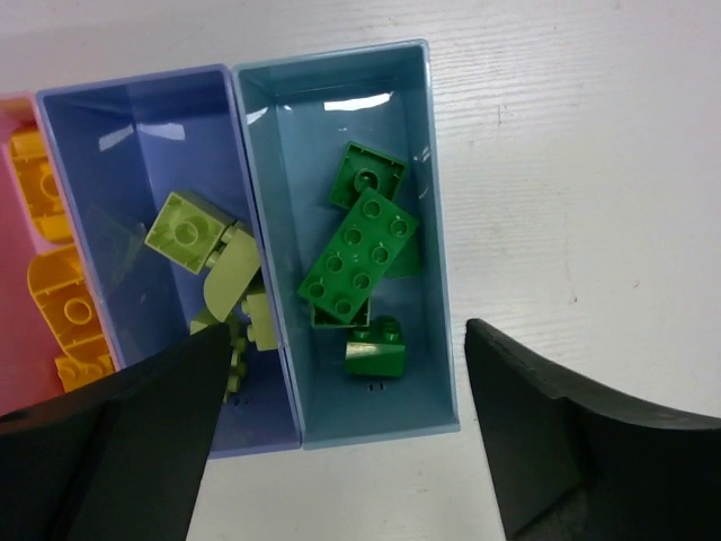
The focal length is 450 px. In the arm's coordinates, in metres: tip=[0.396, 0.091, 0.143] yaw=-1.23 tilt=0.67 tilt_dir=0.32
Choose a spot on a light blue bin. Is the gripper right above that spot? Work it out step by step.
Light blue bin: at (304, 106)
Going straight down, the gripper lands at: (350, 281)
Gap right in the picture ≈ -0.022 m
Gap up in the picture ≈ 0.087 m
Picture right, in the arm's axes = (cos(yaw), sin(yaw)) = (cos(-1.23), sin(-1.23)) = (0.334, -0.942)
Picture up, in the arm's axes = (-sin(yaw), cos(yaw)) = (0.942, 0.334)
Move = gap right · picture right + gap up · picture up = -0.022 · (0.334, -0.942) + 0.087 · (0.942, 0.334) = (0.075, 0.050) m
Target = tip + move = (0.396, 0.091) + (0.075, 0.050) = (0.471, 0.141) m
Length of the move = √(0.075² + 0.050²) = 0.090 m
Lined up (within 0.02 m)? 0.090 ≥ 0.02, so no
